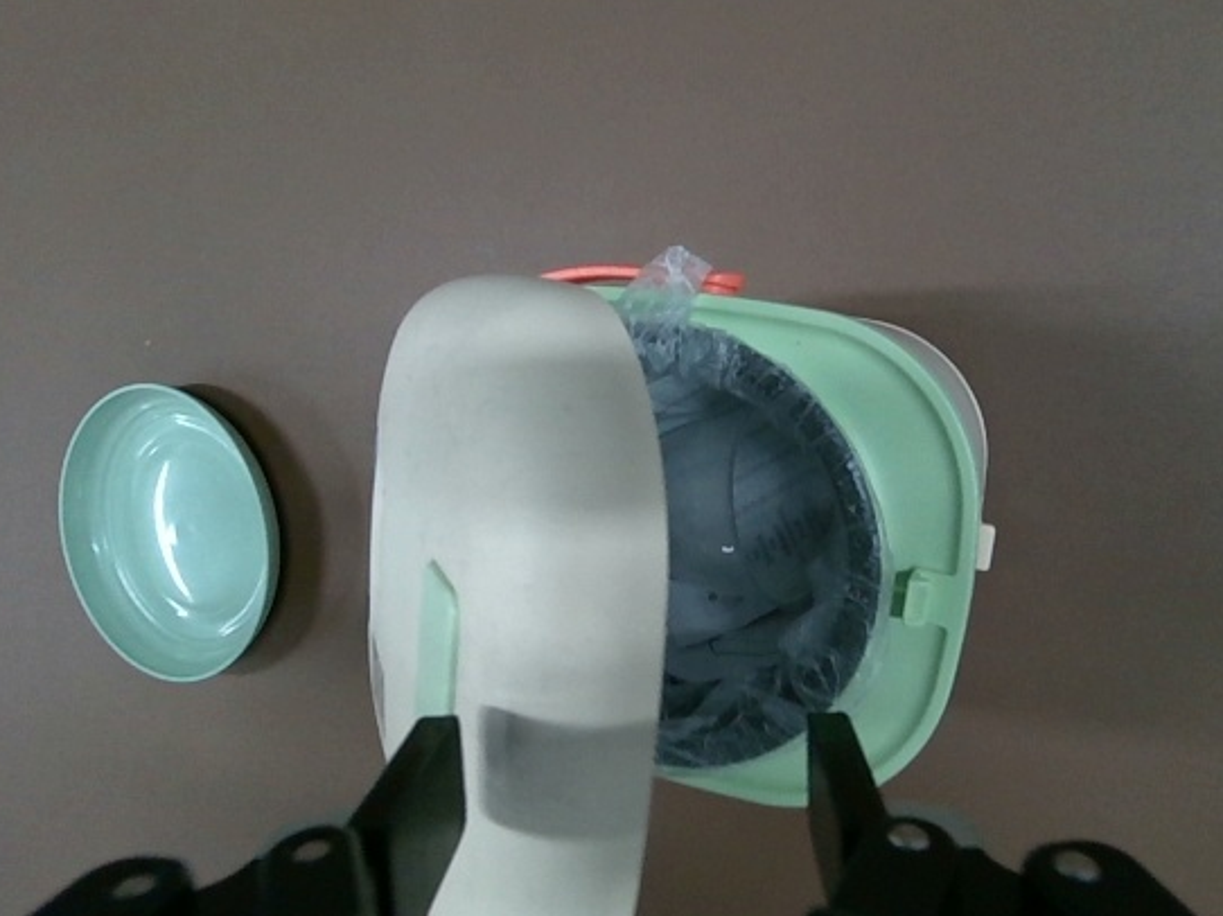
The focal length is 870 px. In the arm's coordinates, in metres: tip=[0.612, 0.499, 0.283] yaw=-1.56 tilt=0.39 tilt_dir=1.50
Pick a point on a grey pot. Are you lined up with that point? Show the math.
Grey pot: at (766, 565)
Spot straight below the gripper: (641, 726)
Offset right in the picture ≈ -0.007 m (as if seen from straight overhead; perspective puts the point's pixel right of the landing spot)
Offset up in the picture ≈ 0.006 m
Picture right, in the arm's axes = (cos(yaw), sin(yaw)) = (cos(-1.56), sin(-1.56)) = (0.011, -1.000)
Picture up, in the arm's axes = (-sin(yaw), cos(yaw)) = (1.000, 0.011)
Move = offset right × picture right + offset up × picture up = -0.007 × (0.011, -1.000) + 0.006 × (1.000, 0.011) = (0.006, 0.007) m
New position = tip + move = (0.612, 0.499) + (0.006, 0.007) = (0.618, 0.506) m
Length of the move = √(0.006² + 0.007²) = 0.009 m
Lined up (within 0.02 m)? 0.009 < 0.02, so yes
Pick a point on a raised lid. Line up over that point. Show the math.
Raised lid: at (517, 608)
Spot straight below the gripper: (641, 726)
Offset right in the picture ≈ -0.015 m
Offset up in the picture ≈ 0.025 m
Picture right, in the arm's axes = (cos(yaw), sin(yaw)) = (cos(-1.56), sin(-1.56)) = (0.011, -1.000)
Picture up, in the arm's axes = (-sin(yaw), cos(yaw)) = (1.000, 0.011)
Move = offset right × picture right + offset up × picture up = -0.015 × (0.011, -1.000) + 0.025 × (1.000, 0.011) = (0.025, 0.015) m
New position = tip + move = (0.612, 0.499) + (0.025, 0.015) = (0.637, 0.514) m
Length of the move = √(0.025² + 0.015²) = 0.029 m
Lined up before the move (within 0.02 m)? 0.029 ≥ 0.02, so no
